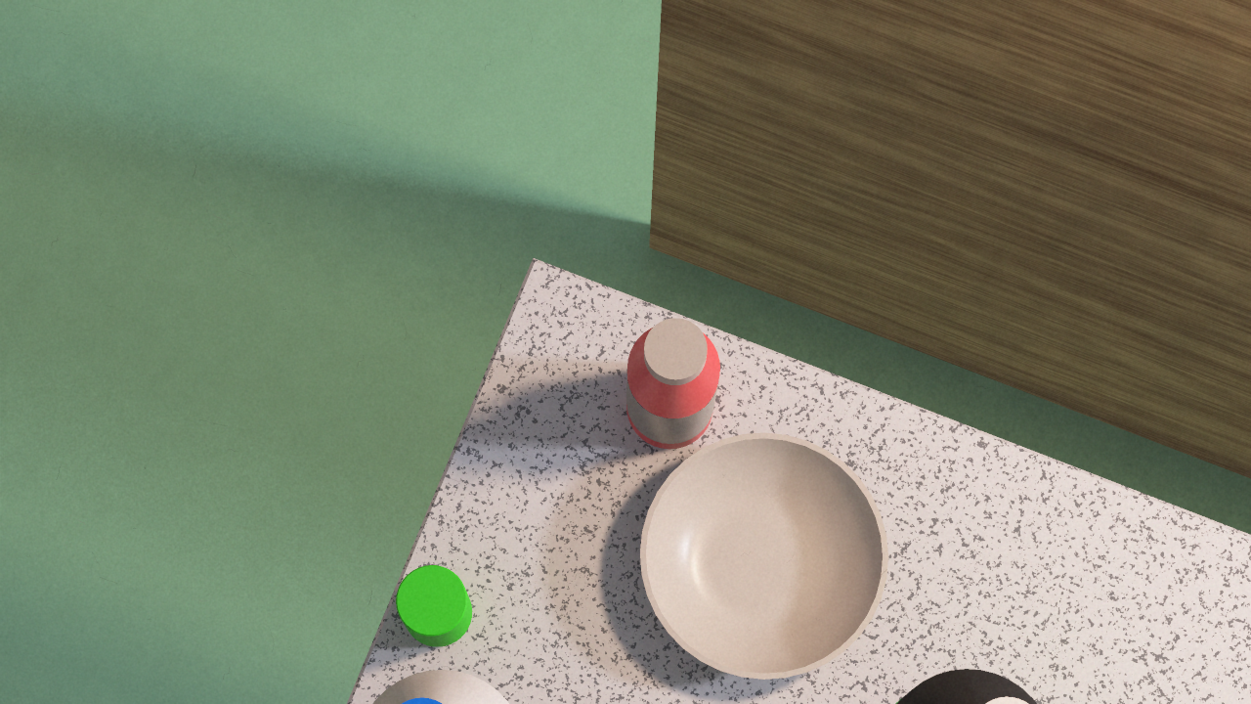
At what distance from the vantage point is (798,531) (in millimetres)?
1357

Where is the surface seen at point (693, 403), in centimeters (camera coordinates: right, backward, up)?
(3.3, -127.4, -2.5)

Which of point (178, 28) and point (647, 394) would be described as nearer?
point (647, 394)

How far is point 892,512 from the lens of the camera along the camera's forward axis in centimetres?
136.3

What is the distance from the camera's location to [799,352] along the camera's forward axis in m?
2.158

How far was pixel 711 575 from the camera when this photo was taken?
1.351m

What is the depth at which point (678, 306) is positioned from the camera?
7.107 feet

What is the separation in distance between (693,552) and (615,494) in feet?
0.169

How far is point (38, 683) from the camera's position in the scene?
6.874 ft

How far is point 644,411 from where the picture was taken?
1.297m

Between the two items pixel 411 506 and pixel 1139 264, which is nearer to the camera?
pixel 1139 264

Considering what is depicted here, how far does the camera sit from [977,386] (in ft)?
7.061

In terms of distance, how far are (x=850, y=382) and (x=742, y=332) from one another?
784 millimetres

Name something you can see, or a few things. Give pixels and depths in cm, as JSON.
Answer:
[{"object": "cylinder", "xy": [434, 605], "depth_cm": 130.2}, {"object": "bottle", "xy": [671, 383], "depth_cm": 124.9}]

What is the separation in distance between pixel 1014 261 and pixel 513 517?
0.593 metres

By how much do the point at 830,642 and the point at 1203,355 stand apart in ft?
2.101

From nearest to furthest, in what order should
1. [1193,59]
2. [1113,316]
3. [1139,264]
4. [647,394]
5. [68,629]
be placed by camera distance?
[647,394] → [1193,59] → [1139,264] → [1113,316] → [68,629]

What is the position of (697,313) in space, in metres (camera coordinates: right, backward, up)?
(0.059, -2.165, 0.032)
